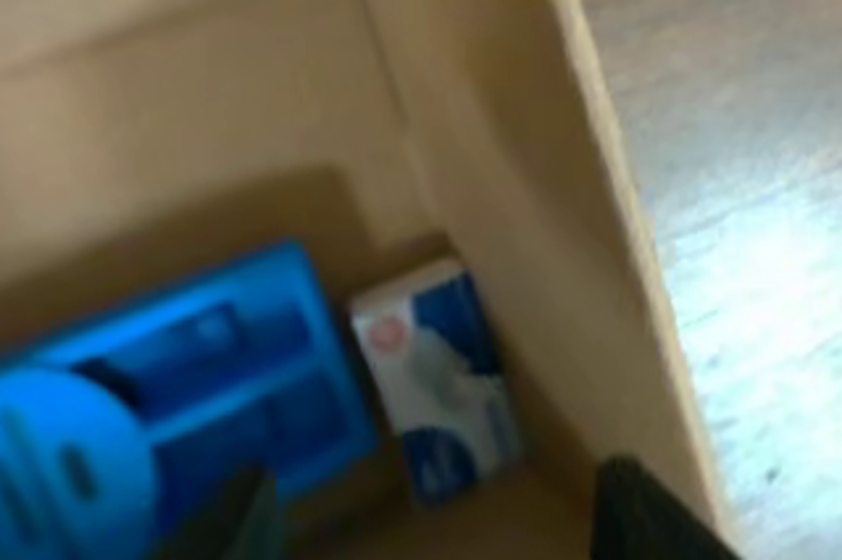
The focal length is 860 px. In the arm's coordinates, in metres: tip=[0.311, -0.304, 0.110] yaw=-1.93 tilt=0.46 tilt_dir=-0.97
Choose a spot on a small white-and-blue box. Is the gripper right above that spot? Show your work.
Small white-and-blue box: pixel (419, 316)
Spot straight below the gripper: (317, 310)
Gap right in the image ≈ 0.024 m
Gap up in the image ≈ -0.004 m
Image right, in the arm's axes = (cos(yaw), sin(yaw)) = (cos(-1.93), sin(-1.93)) = (-0.352, -0.936)
Image up, in the arm's axes = (-sin(yaw), cos(yaw)) = (0.936, -0.352)
Move = gap right × image right + gap up × image up = 0.024 × (-0.352, -0.936) + (-0.004) × (0.936, -0.352) = (-0.012, -0.021) m
Goal = tip + move = (0.311, -0.304) + (-0.012, -0.021) = (0.299, -0.325) m
Distance to move = √((-0.012)² + (-0.021)²) = 0.024 m
Lined up (within 0.02 m)? 0.024 ≥ 0.02, so no
